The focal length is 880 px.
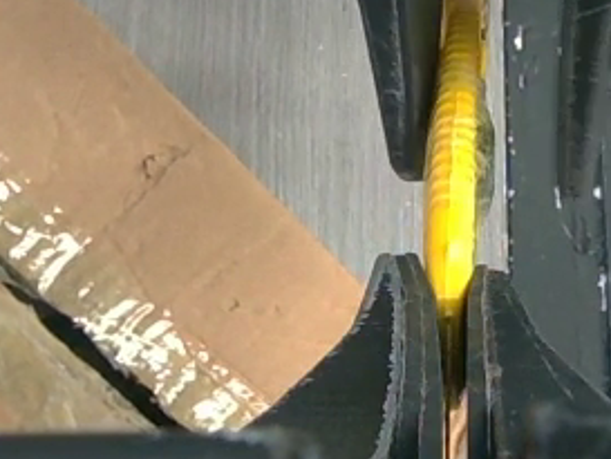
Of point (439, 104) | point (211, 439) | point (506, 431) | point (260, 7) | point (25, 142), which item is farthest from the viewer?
point (260, 7)

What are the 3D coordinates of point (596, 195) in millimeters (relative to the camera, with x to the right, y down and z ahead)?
(168, -19, 492)

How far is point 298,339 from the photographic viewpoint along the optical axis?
33.2 centimetres

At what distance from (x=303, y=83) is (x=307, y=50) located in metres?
0.019

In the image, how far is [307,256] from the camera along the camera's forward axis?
33.6 centimetres

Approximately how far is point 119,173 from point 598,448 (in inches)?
12.02

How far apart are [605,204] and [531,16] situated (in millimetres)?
120

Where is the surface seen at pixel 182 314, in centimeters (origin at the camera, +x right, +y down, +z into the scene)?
(-4.2, 3.0, 32.6)

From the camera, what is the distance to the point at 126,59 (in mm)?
332

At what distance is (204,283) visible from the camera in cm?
32.9

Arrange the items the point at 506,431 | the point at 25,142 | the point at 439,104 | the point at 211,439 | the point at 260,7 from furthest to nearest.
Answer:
the point at 260,7 > the point at 25,142 > the point at 439,104 > the point at 506,431 > the point at 211,439

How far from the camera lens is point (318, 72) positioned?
1.516ft

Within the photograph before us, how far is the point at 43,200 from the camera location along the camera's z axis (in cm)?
32.2

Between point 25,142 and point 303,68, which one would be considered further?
point 303,68

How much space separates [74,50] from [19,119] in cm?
3.1

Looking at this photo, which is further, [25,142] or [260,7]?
[260,7]

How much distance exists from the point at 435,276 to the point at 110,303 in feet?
0.667

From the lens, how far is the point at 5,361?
0.977 feet

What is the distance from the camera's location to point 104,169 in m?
0.327

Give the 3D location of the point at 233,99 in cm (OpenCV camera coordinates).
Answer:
(-3.4, -6.5, 44.9)

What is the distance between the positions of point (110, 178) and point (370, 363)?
24.1 centimetres

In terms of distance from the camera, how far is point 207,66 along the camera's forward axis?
0.448m
